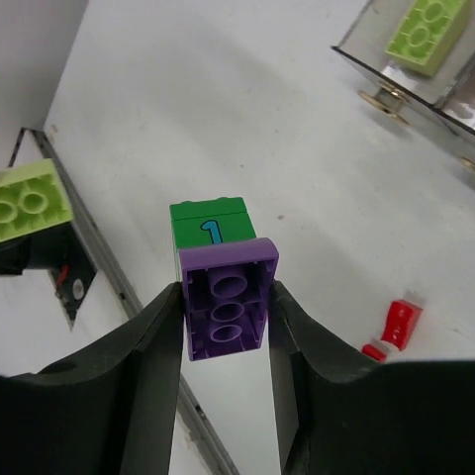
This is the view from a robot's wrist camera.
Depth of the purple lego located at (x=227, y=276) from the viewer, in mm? around 131 mm
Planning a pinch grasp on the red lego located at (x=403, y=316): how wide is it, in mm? around 18 mm
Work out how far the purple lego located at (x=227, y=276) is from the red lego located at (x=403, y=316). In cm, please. around 17.3 cm
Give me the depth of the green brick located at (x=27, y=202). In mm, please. around 210 mm
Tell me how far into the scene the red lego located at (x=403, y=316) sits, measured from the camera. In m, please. around 0.258 m
